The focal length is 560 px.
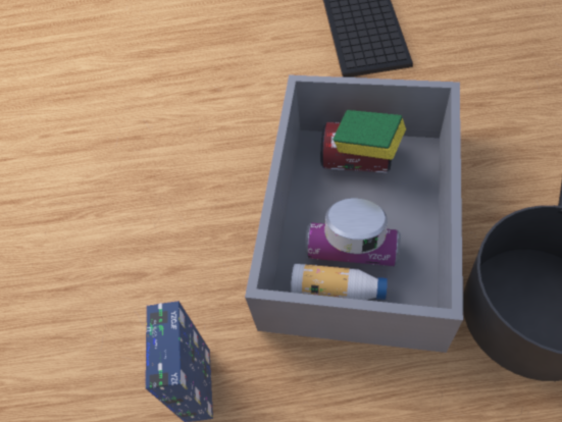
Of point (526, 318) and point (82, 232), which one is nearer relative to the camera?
point (526, 318)

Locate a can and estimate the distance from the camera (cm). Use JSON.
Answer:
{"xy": [356, 225], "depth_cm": 74.9}

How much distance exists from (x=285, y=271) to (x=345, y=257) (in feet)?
0.312

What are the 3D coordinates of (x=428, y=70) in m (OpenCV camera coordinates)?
(0.270, -0.256, 1.021)

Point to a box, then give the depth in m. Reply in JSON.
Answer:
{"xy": [177, 363], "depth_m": 0.591}

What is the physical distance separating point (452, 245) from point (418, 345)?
0.145 metres

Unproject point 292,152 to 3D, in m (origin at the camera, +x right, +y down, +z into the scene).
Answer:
(0.018, -0.094, 0.896)

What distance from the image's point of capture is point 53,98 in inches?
42.26

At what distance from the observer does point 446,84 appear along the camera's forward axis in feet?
2.754

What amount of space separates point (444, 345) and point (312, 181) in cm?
33.3

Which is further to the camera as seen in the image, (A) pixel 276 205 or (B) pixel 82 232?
(B) pixel 82 232

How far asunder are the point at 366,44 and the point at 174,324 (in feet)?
2.218

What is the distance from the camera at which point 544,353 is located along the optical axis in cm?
63.2

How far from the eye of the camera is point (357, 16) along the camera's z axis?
1.092 metres

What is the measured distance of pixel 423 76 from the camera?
101.4 cm

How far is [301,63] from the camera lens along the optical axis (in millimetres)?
1061

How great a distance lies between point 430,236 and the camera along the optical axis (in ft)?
2.742

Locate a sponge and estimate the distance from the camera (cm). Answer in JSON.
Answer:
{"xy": [369, 134], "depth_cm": 81.1}

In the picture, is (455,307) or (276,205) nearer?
(455,307)

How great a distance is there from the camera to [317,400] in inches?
28.60
